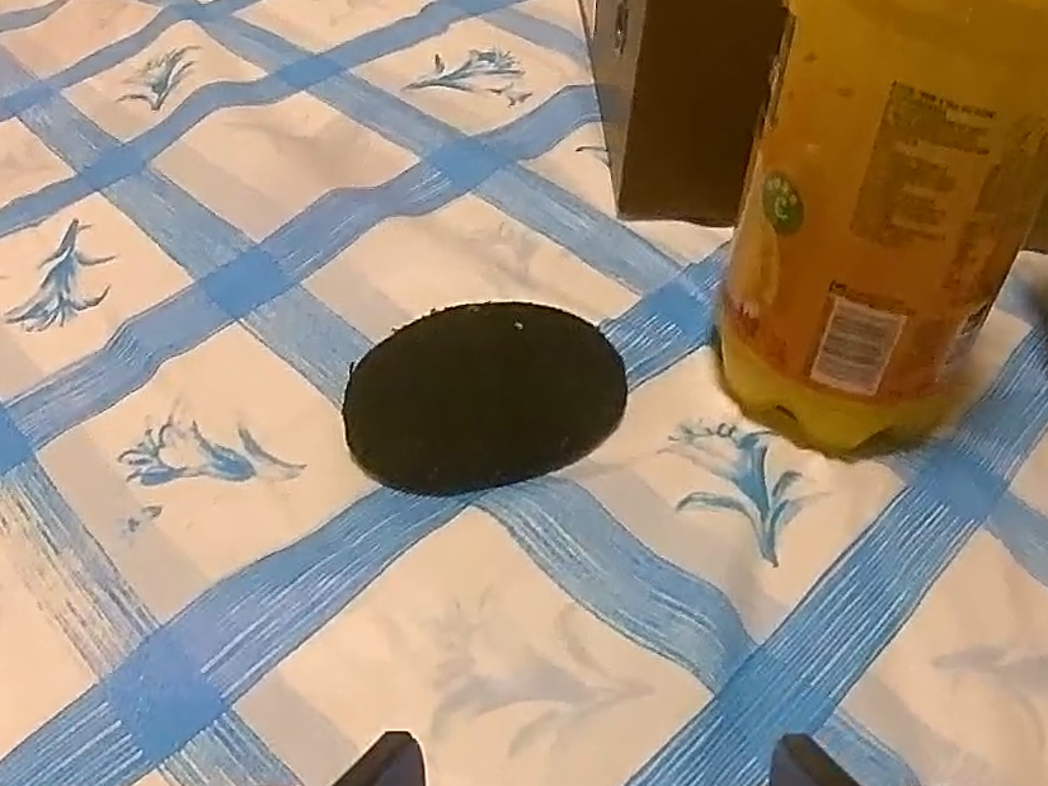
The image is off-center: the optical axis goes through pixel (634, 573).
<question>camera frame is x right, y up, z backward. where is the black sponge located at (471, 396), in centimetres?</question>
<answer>(-3.8, 3.9, -28.7)</answer>
